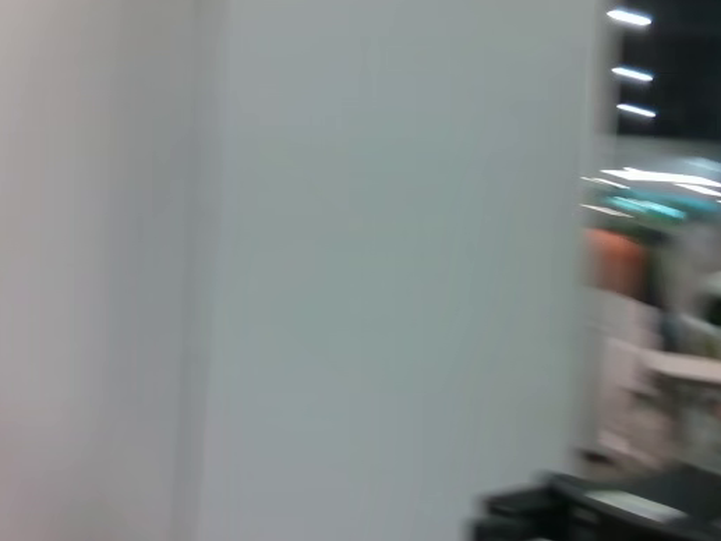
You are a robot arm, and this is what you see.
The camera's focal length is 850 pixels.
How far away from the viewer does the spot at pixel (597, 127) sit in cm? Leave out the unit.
76.0

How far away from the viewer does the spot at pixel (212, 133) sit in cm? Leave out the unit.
89.8

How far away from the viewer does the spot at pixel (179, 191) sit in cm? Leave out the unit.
91.1

